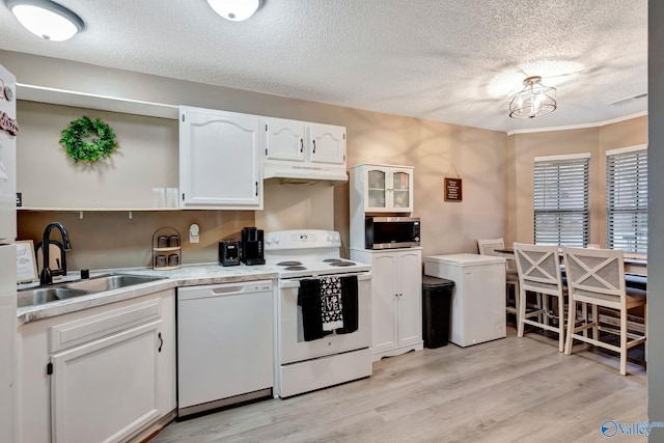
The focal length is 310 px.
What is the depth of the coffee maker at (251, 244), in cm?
268.2
